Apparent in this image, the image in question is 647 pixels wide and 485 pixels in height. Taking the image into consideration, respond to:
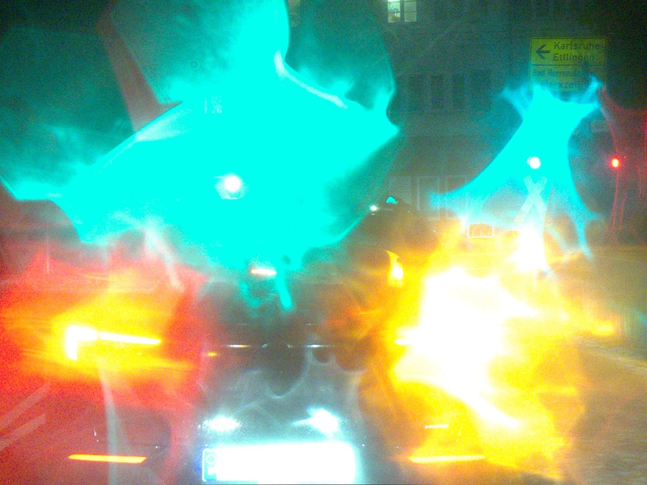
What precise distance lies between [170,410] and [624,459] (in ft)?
13.2

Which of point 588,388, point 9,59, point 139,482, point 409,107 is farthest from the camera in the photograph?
point 9,59

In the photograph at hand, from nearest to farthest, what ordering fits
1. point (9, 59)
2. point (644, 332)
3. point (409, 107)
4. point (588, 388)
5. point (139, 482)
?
point (139, 482) → point (588, 388) → point (644, 332) → point (409, 107) → point (9, 59)

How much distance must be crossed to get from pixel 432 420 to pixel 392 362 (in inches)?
9.7

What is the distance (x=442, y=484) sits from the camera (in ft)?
15.9

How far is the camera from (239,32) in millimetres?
50083

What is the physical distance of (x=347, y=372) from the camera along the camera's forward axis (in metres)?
4.85

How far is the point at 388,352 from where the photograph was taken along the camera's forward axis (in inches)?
194

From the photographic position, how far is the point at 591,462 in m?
8.02

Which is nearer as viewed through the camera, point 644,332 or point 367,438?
point 367,438

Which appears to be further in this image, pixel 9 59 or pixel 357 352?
pixel 9 59

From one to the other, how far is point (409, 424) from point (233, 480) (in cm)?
64

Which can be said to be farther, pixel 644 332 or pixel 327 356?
pixel 644 332

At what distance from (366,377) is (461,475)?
18.6 inches

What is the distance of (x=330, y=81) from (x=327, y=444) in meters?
45.3

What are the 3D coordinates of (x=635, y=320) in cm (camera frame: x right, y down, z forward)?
(324, 81, 1445)

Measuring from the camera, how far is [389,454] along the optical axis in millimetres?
4837

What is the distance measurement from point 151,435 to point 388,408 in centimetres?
84

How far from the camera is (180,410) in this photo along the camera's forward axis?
482cm

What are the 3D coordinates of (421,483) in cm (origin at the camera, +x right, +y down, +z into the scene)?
(34, 84, 485)

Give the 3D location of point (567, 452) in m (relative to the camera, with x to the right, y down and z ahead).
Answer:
(1.48, 1.26, 8.42)

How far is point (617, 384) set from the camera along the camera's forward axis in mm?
11723

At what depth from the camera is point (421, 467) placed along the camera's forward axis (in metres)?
4.81
